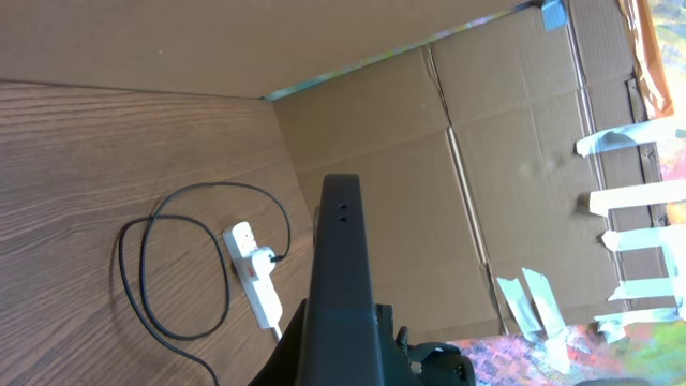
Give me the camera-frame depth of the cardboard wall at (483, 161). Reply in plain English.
Close to 34.9 inches.
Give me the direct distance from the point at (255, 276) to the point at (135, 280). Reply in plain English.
My estimate is 8.4 inches.
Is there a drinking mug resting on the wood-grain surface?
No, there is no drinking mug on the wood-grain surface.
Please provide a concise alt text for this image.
A white power strip and a looped black cable lie on a wood-grain surface beside taped cardboard panels, with a dark gripper part in the foreground.
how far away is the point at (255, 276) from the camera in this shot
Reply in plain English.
Roughly 24.6 inches from the viewpoint.
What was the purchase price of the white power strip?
The purchase price of the power strip cannot be determined from the photo.
